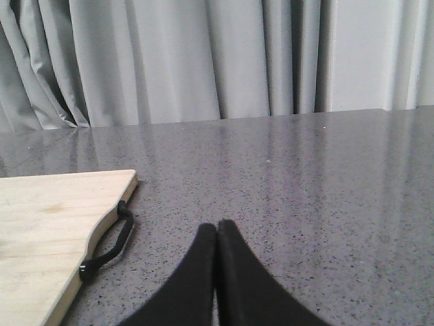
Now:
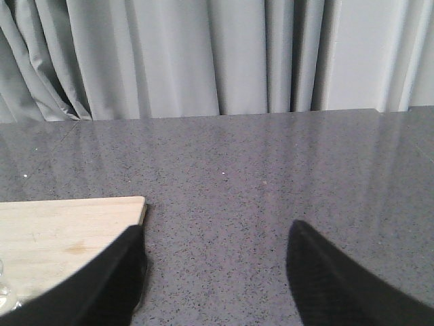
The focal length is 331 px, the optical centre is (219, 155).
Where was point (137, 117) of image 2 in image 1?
[136, 123]
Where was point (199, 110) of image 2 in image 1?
[199, 114]
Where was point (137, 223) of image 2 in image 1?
[125, 188]
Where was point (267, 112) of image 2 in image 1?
[269, 115]
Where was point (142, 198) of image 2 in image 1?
[133, 171]
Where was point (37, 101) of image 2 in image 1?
[35, 109]
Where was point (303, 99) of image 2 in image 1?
[306, 101]
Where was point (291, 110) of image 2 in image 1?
[294, 112]
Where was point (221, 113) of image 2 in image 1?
[222, 118]
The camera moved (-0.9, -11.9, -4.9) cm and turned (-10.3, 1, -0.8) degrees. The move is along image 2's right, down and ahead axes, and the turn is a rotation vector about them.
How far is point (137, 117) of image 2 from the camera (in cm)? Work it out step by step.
In image 1: (136, 123)
Lens distortion: small
Corrected for the turn = (136, 123) rotated by (10.3, -1, 0.8) degrees = (128, 60)
Parallax in y = 60 - 117 = -57 px
Pixels from centre = 60 - 155 = -95 px
Depth = (focal length × move down - pixels from centre × move ahead) / parallax = (331 × (-11.9) - (-95) × (-4.9)) / (-57) = (-3938.9 - 465.5) / (-57) = -4404.4 / (-57) = 77.3 cm
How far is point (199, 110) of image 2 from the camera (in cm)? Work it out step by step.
In image 1: (199, 114)
Lens distortion: small
Corrected for the turn = (199, 114) rotated by (10.3, -1, 0.8) degrees = (193, 51)
Parallax in y = 51 - 110 = -59 px
Pixels from centre = 51 - 155 = -104 px
Depth = (focal length × move down - pixels from centre × move ahead) / parallax = (331 × (-11.9) - (-104) × (-4.9)) / (-59) = (-3938.9 - 509.6) / (-59) = -4448.5 / (-59) = 75.4 cm
